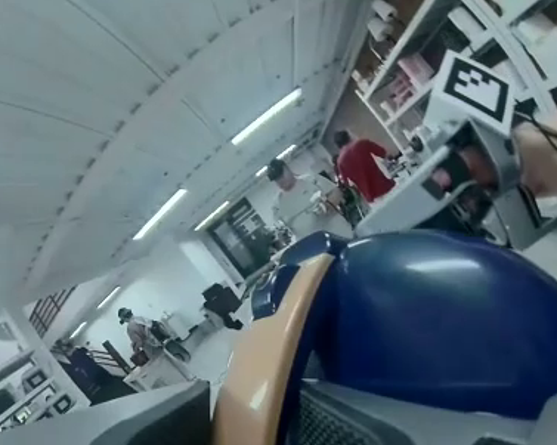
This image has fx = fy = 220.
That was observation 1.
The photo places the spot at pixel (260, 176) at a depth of 5.5 meters.
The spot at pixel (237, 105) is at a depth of 3.1 meters.
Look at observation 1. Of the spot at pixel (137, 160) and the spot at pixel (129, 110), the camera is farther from the spot at pixel (137, 160).
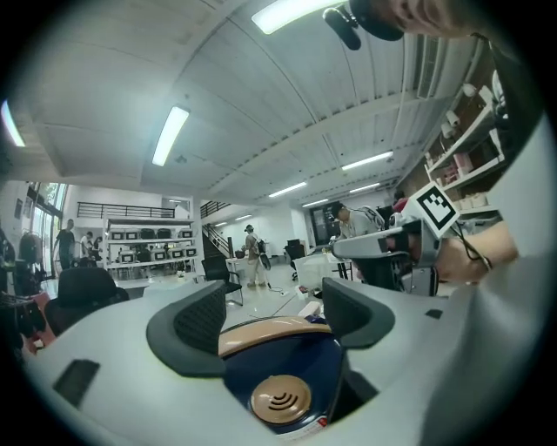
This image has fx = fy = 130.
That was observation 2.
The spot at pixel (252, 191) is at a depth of 4.3 meters.
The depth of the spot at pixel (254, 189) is 4.2 meters.
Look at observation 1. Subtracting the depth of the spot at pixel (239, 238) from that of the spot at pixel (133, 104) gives -3.6 meters.
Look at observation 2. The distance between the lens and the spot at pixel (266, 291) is 2.7 meters.
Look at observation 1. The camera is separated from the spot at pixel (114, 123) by 1.7 meters.
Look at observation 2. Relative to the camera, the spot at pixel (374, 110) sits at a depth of 1.4 meters.
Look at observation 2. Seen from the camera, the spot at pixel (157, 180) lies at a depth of 2.4 meters.
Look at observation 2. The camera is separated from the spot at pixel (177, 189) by 2.9 meters.
